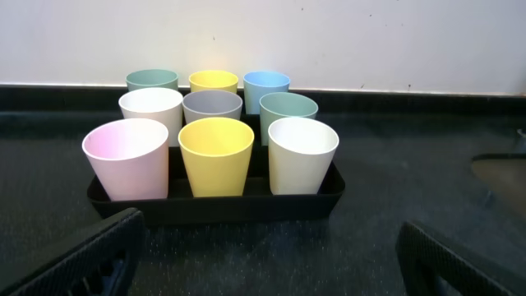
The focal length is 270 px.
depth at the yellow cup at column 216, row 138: 29.8 cm
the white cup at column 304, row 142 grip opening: 6.3 cm
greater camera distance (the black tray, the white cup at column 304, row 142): the white cup
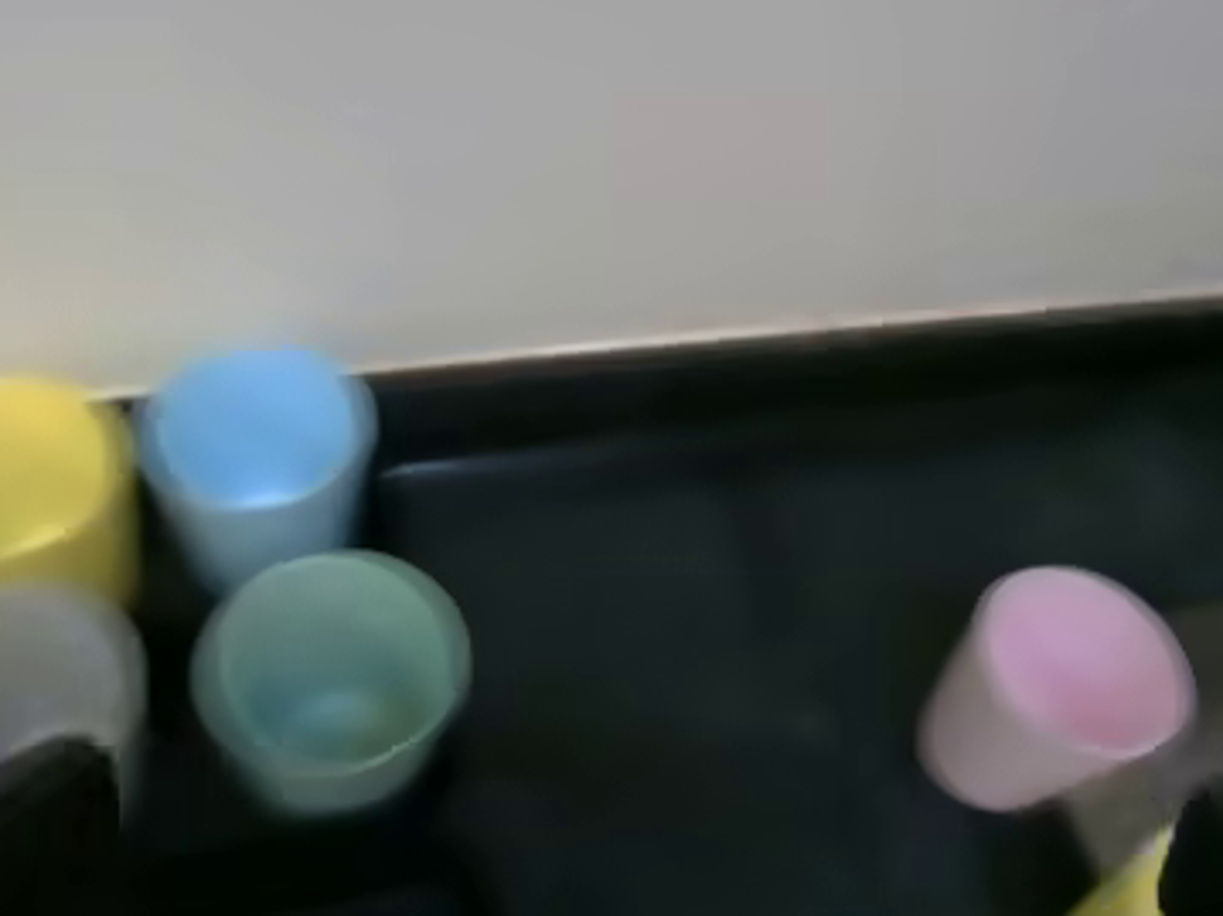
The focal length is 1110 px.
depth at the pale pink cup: 42.3 cm
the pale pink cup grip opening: 10.0 cm
